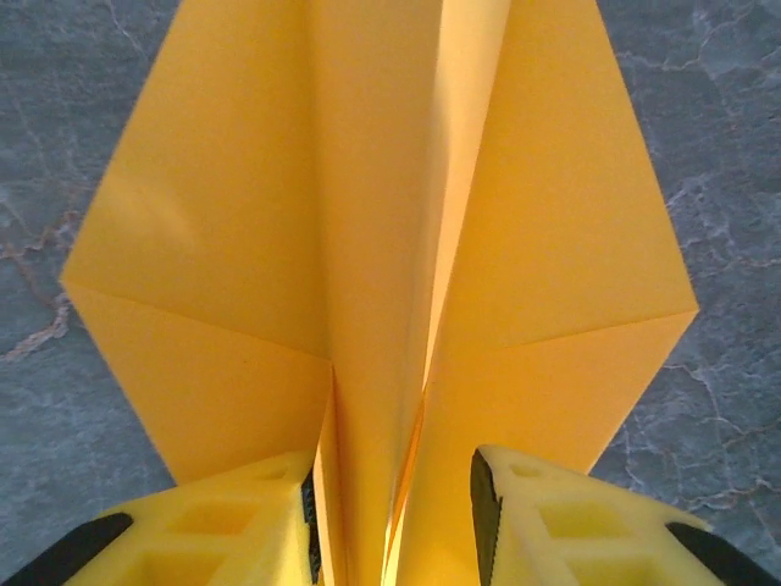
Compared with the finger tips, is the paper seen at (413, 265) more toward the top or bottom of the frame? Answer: Top.
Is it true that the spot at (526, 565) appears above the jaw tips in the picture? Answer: No.
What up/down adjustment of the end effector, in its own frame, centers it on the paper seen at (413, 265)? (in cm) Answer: 3.4 centimetres up.
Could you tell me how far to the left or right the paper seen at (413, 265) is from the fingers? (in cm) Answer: 0.4 centimetres right.
